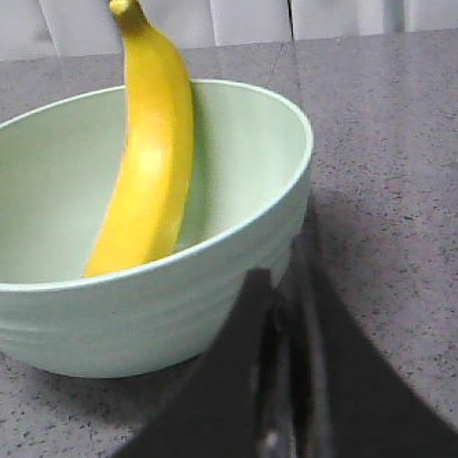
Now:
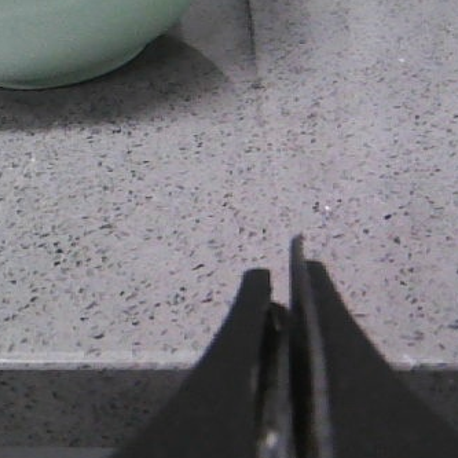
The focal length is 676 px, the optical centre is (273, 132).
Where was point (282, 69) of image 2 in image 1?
hidden
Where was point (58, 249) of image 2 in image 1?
out of view
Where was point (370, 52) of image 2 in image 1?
[441, 332]
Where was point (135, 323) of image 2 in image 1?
out of view
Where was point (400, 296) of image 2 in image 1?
out of view
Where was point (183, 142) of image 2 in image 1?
hidden
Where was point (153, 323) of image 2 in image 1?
out of view
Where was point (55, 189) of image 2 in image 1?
out of view
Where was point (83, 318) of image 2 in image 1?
out of view
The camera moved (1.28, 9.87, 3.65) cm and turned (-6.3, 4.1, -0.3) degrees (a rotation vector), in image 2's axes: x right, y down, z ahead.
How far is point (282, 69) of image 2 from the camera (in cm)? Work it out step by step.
Same point in image 1: hidden, so can't triangulate
Depth by eye: about 30.8 cm
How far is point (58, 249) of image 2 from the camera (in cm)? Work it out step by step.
Same point in image 1: out of view, so can't triangulate
Depth by eye: about 21.7 cm
